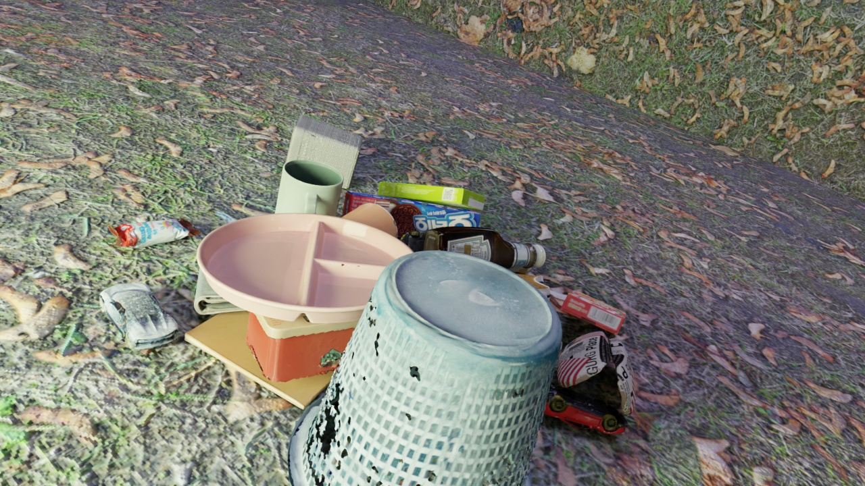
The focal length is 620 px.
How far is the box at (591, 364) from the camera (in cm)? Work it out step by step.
Edges: (565, 346), (628, 415)
Real size ≈ 10.9 cm
Size in pixels = √((628 − 565)² + (415 − 346)²) = 93 px
Depth = focal length × real size ÷ size in pixels = 620 × 10.9 ÷ 93 = 72.7 cm
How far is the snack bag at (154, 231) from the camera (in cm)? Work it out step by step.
Edges: (116, 239), (200, 231)
Real size ≈ 10.4 cm
Size in pixels = √((200 − 116)² + (239 − 231)²) = 84 px
Depth = focal length × real size ÷ size in pixels = 620 × 10.4 ÷ 84 = 76.8 cm
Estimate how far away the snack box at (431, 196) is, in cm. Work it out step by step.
Edges: (378, 185), (485, 201)
Real size ≈ 17.6 cm
Size in pixels = √((485 − 378)² + (201 − 185)²) = 108 px
Depth = focal length × real size ÷ size in pixels = 620 × 17.6 ÷ 108 = 101.0 cm
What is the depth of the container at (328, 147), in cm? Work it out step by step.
Edges: (290, 140), (356, 163)
Real size ≈ 12.0 cm
Size in pixels = √((356 − 290)² + (163 − 140)²) = 70 px
Depth = focal length × real size ÷ size in pixels = 620 × 12.0 ÷ 70 = 106.3 cm
